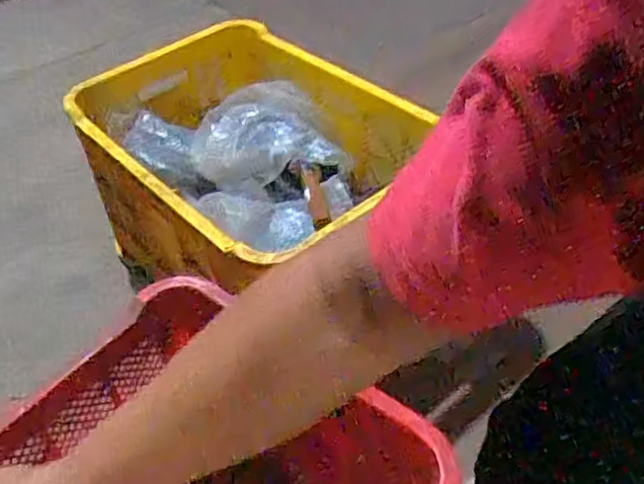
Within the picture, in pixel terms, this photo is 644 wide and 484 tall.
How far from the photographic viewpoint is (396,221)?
1.100 feet

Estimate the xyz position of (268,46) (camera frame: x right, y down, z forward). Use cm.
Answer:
(-9.8, -35.7, 118.4)

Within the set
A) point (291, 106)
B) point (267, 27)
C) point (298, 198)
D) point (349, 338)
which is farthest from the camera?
point (267, 27)

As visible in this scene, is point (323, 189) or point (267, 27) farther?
point (267, 27)

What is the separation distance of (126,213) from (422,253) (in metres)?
0.782

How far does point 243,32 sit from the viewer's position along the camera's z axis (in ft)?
3.871

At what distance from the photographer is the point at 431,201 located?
313 millimetres

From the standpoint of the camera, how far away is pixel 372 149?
3.316 ft

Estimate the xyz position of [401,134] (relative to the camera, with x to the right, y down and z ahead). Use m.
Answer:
(0.123, -0.168, 1.027)

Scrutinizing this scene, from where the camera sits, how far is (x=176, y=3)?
3.962 feet

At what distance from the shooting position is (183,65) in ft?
3.851

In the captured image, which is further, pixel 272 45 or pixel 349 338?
pixel 272 45

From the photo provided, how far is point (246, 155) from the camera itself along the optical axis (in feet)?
3.344

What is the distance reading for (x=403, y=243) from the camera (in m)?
0.324

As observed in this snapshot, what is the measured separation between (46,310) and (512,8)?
3.444ft

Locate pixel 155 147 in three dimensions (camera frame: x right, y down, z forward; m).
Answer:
(-0.269, -0.153, 1.041)

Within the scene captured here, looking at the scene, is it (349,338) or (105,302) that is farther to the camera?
(105,302)

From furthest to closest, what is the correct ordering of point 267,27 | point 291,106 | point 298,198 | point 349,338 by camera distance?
point 267,27 > point 291,106 > point 298,198 > point 349,338

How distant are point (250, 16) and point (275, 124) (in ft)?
0.960

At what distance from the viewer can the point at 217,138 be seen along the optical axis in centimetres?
102.6

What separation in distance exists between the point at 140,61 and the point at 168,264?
0.370 metres

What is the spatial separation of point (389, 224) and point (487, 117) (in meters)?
0.081

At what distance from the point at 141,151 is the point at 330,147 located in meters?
0.302
